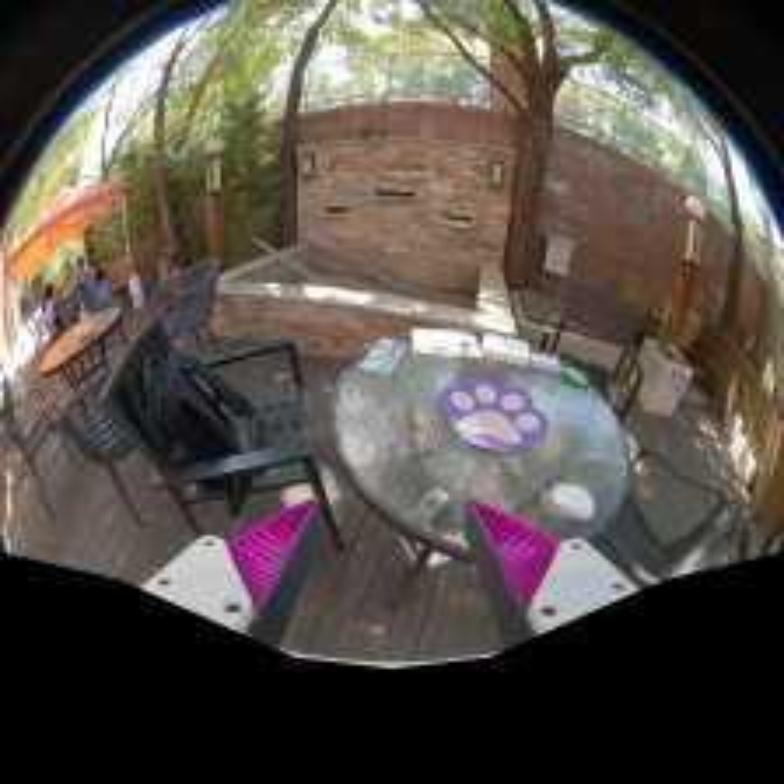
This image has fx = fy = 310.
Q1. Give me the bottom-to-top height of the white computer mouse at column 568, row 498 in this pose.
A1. 1.2 inches

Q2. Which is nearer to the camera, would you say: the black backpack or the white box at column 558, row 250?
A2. The black backpack

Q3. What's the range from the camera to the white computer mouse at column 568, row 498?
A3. 18.8 inches

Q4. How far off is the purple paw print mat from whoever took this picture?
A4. 27.4 inches

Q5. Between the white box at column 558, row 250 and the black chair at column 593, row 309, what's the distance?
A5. 76.0 inches

